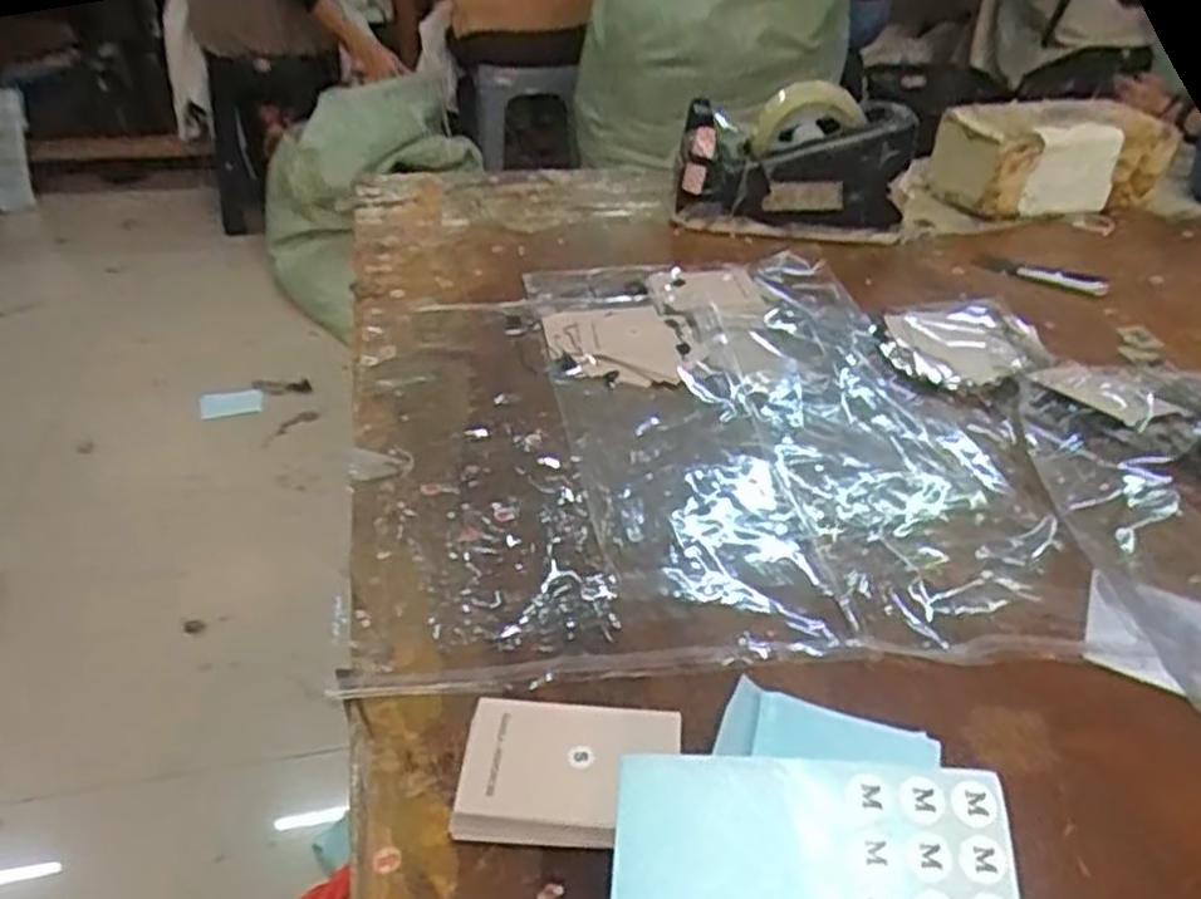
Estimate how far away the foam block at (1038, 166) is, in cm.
85.4
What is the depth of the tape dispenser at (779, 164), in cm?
78.5
